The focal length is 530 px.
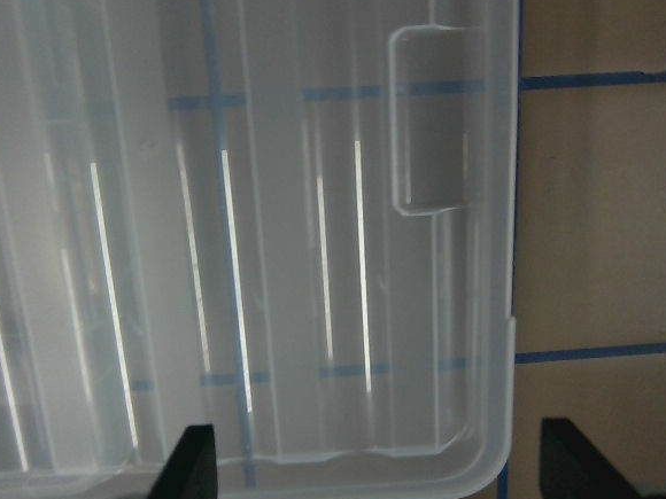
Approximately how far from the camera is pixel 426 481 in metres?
0.287

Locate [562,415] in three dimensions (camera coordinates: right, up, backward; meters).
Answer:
(0.215, -0.156, -0.502)

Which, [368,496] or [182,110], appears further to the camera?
[182,110]

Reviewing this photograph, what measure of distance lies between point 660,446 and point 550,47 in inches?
15.37

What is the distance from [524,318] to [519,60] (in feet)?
0.722

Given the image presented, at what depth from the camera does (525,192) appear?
17.60 inches

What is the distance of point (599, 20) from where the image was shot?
41.4 cm

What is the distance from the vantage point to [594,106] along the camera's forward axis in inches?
16.94

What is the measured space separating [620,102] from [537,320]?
0.196 meters

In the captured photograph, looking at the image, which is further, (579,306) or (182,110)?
(579,306)

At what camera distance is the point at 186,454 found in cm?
12.9

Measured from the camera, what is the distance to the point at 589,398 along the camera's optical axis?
1.633 ft

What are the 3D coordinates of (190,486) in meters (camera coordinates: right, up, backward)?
(-0.032, -0.054, -0.121)

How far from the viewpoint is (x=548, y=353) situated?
0.485 m

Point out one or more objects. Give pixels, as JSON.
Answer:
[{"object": "end notch", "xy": [431, 127]}]

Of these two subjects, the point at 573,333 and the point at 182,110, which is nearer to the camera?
the point at 182,110

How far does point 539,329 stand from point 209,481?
1.323 feet

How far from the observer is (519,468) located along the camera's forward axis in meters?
0.515
